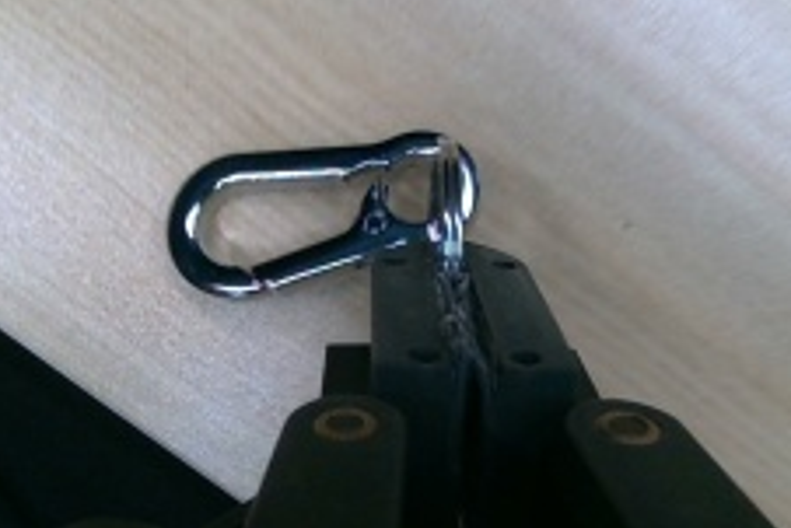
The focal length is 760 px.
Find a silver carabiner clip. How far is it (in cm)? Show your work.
Position in the image: (334, 166)
Edge pixels: (168, 234), (477, 196)
Apparent size = √((477 − 168)² + (234 − 196)²) = 311 px
True size ≈ 4.9 cm
Depth = focal length × true size ÷ apparent size = 760 × 4.9 ÷ 311 = 12.0 cm
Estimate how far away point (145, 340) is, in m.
0.124
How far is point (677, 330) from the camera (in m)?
0.122
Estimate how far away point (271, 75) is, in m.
0.121
